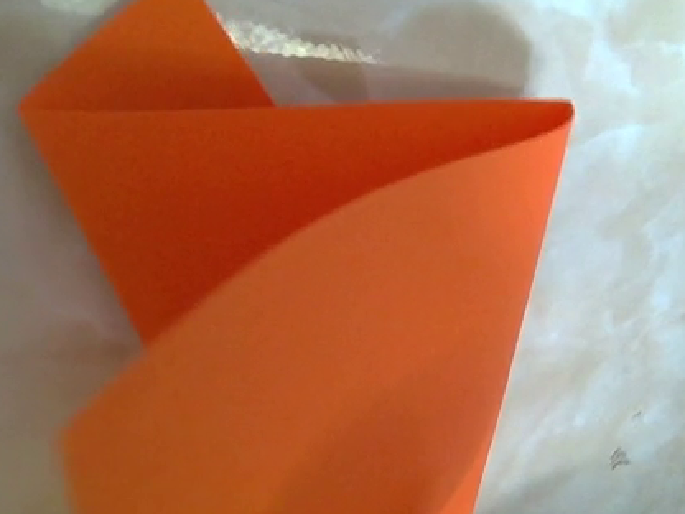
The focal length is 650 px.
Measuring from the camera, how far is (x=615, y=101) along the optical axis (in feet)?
0.369

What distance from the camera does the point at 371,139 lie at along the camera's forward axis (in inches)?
3.13

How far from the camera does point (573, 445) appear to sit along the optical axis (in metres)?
0.156

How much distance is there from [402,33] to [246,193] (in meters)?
0.031

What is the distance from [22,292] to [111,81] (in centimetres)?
2.6

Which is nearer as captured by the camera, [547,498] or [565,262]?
[565,262]

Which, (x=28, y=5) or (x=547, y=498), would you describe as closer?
(x=28, y=5)

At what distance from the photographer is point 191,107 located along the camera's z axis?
7.4 cm

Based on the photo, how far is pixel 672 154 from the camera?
128mm

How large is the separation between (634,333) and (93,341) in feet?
0.397

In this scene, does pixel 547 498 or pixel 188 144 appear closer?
pixel 188 144

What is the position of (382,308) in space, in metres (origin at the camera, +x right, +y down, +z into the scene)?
(0.004, 0.006, 0.071)

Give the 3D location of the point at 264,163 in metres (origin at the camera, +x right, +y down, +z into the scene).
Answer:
(-0.009, -0.010, 0.075)

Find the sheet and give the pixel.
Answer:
(316,327)

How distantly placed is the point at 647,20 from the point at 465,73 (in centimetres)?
3.9

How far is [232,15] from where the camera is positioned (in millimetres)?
74

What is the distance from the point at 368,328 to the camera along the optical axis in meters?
0.070

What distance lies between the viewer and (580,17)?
101 mm
